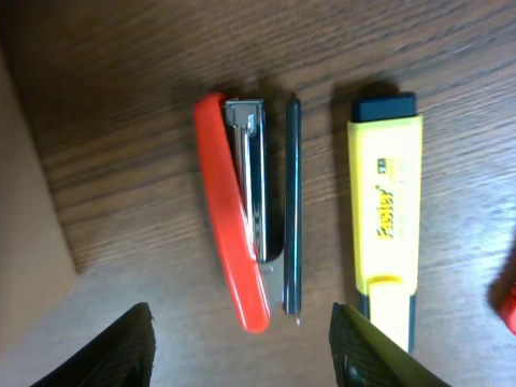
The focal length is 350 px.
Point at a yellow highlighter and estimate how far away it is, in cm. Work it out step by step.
Position in the image: (384, 125)
Endpoints: (354, 222), (418, 222)
Size in pixels = 418 - 354 = 64 px
Actual size ~ 2.4 cm
Distance = focal length * actual size / size in pixels = 350 * 2.4 / 64 = 13.1 cm
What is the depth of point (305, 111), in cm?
14.1
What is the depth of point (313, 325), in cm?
17.7
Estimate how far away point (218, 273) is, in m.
0.18
